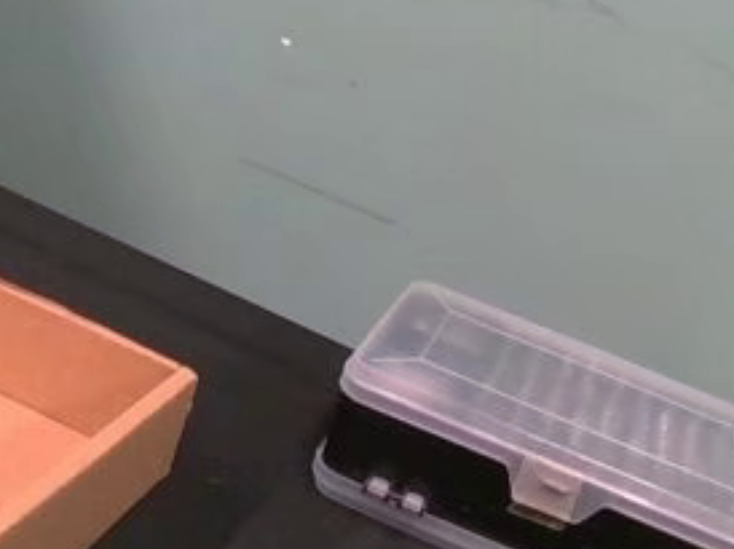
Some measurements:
the spot at pixel (478, 103) depth estimate: 27 inches
the spot at pixel (480, 461) z distance from camera: 13 inches
nearest to cam (the spot at pixel (531, 397)|the spot at pixel (255, 212)): the spot at pixel (531, 397)
farther from camera (the spot at pixel (397, 338) vs the spot at pixel (145, 148)): the spot at pixel (145, 148)
the spot at pixel (571, 41) camera distance: 25 inches
3D distance between the spot at pixel (397, 338) and the spot at pixel (478, 103): 13 inches
